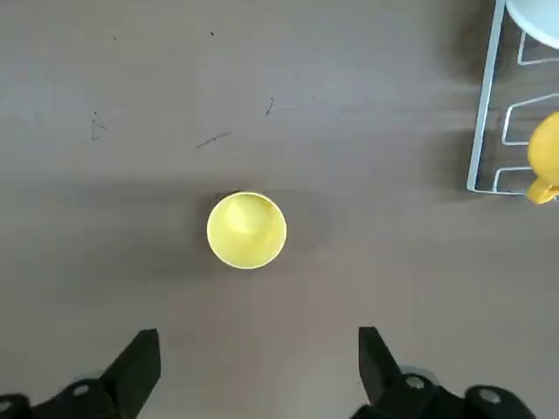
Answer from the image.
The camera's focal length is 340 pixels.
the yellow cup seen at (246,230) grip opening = 8 cm
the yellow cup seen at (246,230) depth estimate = 38 cm
